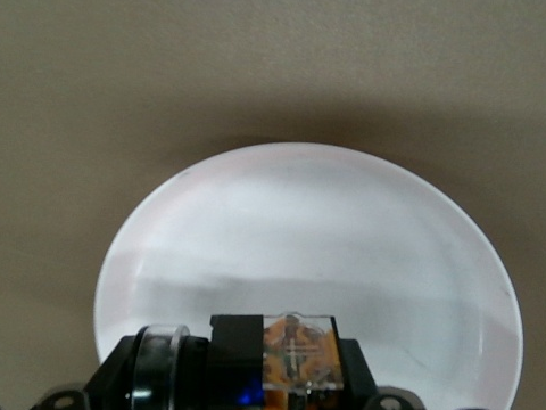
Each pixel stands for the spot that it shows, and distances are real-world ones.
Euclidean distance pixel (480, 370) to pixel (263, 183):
127 millimetres
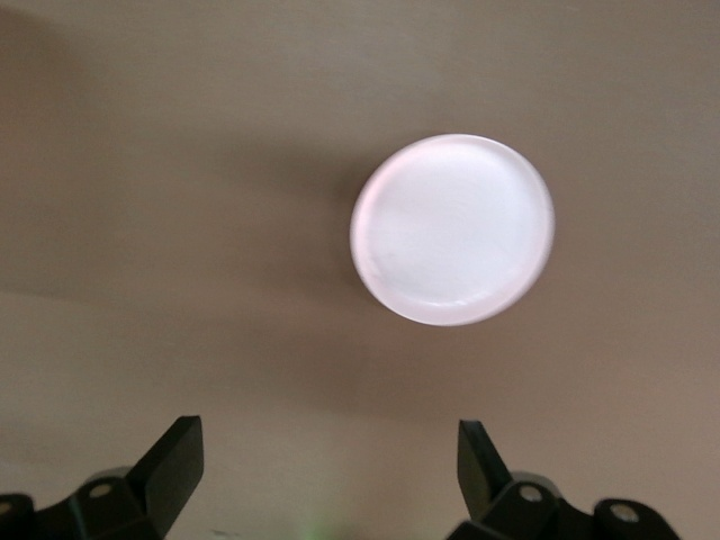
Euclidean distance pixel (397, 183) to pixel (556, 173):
149 millimetres
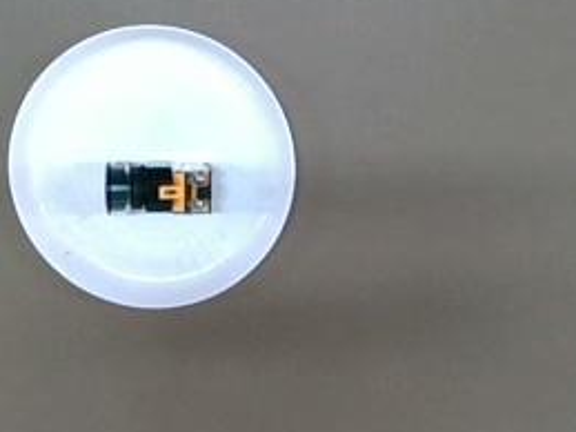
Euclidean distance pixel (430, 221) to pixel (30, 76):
284 millimetres
